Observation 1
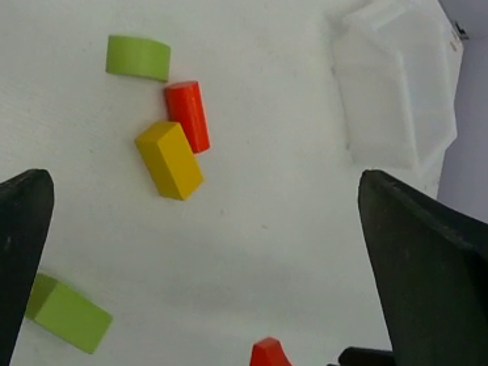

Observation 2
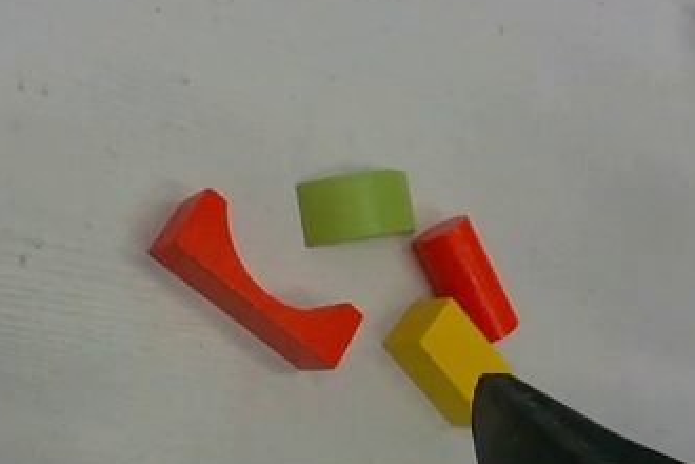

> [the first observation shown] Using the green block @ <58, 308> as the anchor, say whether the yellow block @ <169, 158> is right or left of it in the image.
Right
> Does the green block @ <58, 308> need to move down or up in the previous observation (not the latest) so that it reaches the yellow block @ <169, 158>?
Up
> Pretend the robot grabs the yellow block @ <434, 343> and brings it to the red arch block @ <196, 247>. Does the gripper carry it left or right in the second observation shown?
Left
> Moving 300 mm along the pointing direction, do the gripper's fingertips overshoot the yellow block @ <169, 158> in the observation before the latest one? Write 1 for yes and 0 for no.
1
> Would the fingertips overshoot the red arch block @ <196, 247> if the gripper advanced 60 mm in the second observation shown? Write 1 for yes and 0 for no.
0
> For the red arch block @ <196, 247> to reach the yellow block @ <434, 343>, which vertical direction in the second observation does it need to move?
Down
